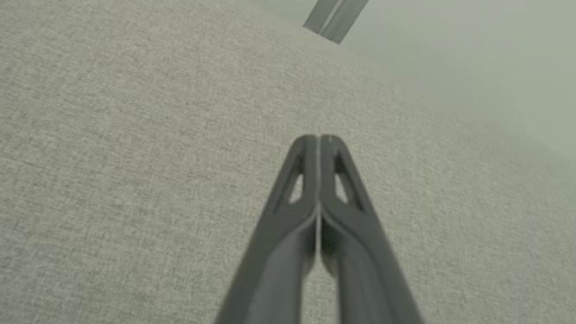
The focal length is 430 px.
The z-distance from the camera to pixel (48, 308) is 6.5 inches.
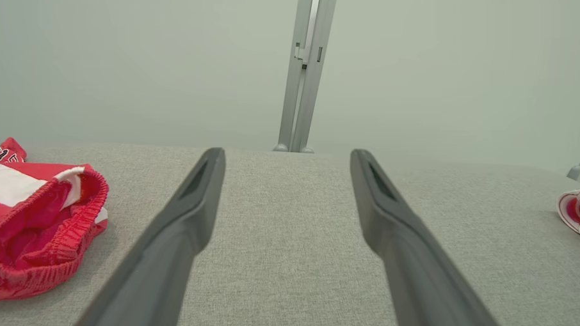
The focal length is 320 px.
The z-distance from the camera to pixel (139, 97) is 28.1 inches.
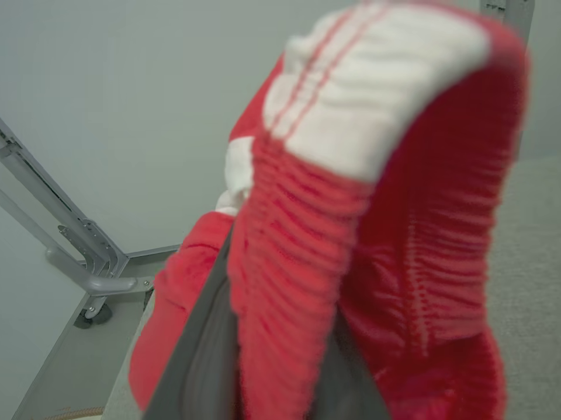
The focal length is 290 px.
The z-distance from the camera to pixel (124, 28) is 18.6 inches.
